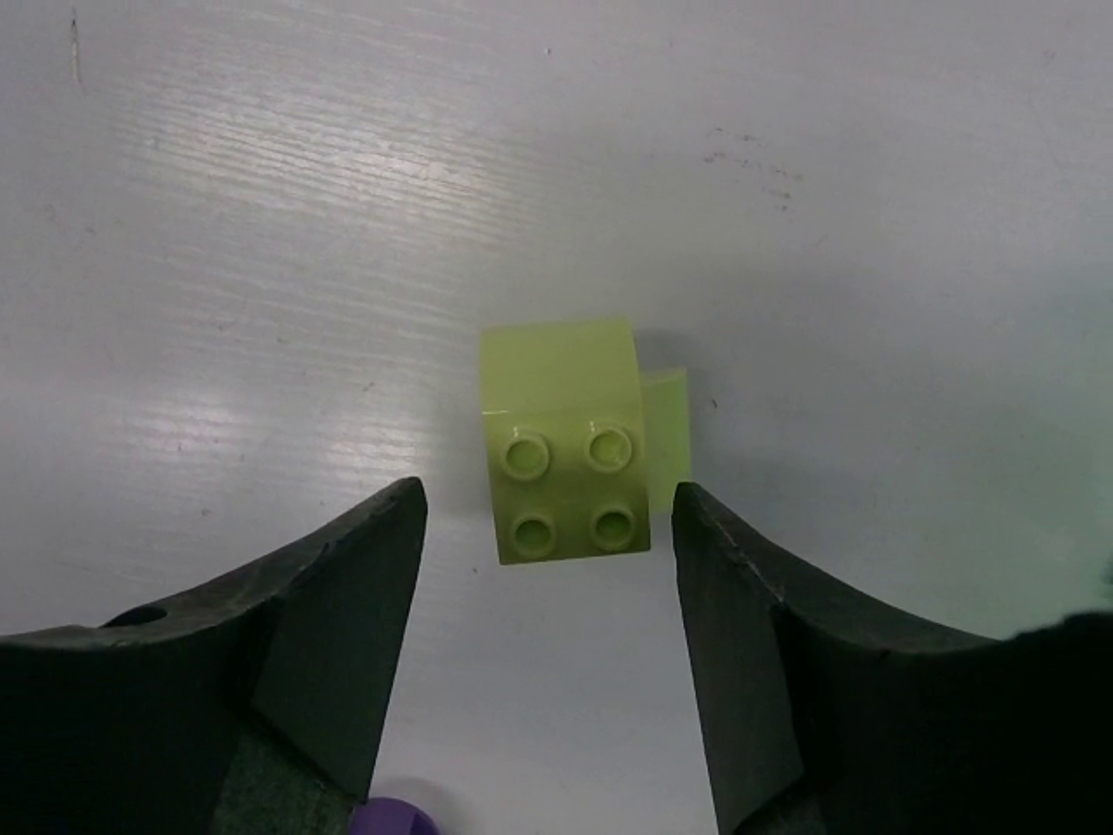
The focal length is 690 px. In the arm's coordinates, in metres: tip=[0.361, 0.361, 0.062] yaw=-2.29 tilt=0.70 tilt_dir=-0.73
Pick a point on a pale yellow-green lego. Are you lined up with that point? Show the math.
Pale yellow-green lego: pixel (566, 470)
Going straight down, the gripper lands at: (545, 498)
Error right in the image ≈ 0.005 m
Error up in the image ≈ 0.010 m
Image right, in the arm's axes = (cos(yaw), sin(yaw)) = (cos(-2.29), sin(-2.29)) = (-0.659, -0.752)
Image up, in the arm's axes = (-sin(yaw), cos(yaw)) = (0.752, -0.659)
Move = error right × image right + error up × image up = 0.005 × (-0.659, -0.752) + 0.010 × (0.752, -0.659) = (0.004, -0.010) m
Target = tip + move = (0.361, 0.361) + (0.004, -0.010) = (0.365, 0.351) m
Distance to move = √(0.004² + (-0.010)²) = 0.011 m
Lined up (within 0.02 m)? 0.011 < 0.02, so yes
